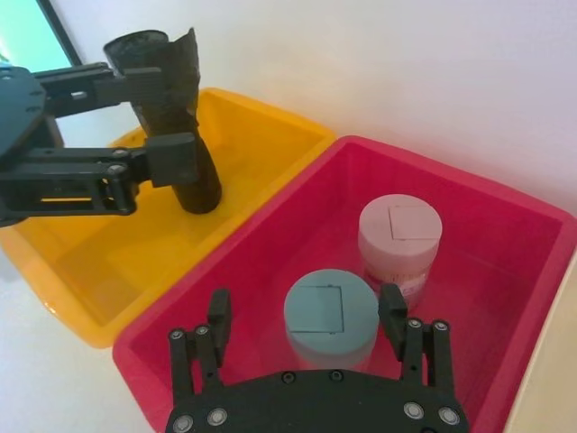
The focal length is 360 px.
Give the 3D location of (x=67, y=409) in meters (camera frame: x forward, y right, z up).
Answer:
(0.241, -0.153, -0.133)

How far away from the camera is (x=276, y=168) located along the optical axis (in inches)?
14.86

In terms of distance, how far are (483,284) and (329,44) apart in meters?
0.236

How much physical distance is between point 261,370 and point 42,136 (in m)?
0.190

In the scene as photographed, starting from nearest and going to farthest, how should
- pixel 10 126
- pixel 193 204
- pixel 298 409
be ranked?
pixel 298 409
pixel 10 126
pixel 193 204

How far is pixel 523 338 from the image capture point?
171mm

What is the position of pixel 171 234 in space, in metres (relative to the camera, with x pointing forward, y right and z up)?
(0.339, -0.113, -0.017)

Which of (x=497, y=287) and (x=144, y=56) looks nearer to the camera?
(x=144, y=56)

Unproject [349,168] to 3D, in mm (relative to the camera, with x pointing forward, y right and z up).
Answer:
(315, 52, 43)

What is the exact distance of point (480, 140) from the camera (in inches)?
10.90

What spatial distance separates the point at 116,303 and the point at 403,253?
0.770 feet

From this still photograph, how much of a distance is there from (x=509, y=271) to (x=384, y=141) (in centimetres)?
15.2

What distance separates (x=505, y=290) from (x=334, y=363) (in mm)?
164

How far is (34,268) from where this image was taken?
0.240 m

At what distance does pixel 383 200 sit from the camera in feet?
0.754

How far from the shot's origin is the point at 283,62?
0.356 metres

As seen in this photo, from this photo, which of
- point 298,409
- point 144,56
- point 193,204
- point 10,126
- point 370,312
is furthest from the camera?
point 193,204

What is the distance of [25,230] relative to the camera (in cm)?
28.1

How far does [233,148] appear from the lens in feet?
1.351

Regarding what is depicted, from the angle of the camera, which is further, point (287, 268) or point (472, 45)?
point (287, 268)

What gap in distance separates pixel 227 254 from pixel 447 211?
0.560ft

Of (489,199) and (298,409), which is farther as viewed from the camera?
(489,199)

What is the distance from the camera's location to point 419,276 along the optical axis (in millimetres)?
223
